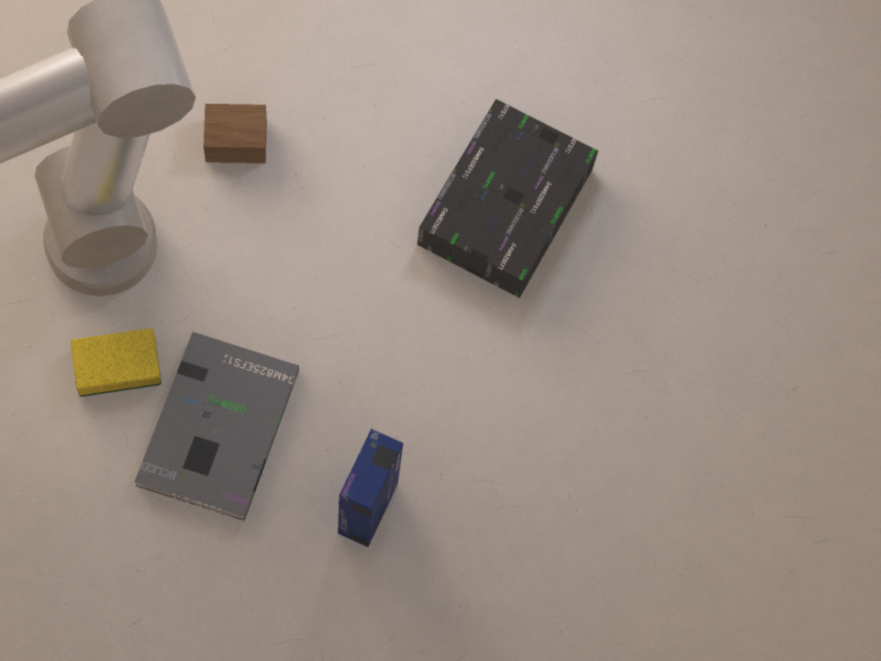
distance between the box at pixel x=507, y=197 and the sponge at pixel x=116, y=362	2 ft
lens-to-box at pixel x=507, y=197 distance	8 ft
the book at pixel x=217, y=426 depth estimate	8 ft
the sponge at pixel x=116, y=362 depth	8 ft
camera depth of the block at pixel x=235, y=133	8 ft
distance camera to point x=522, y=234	8 ft
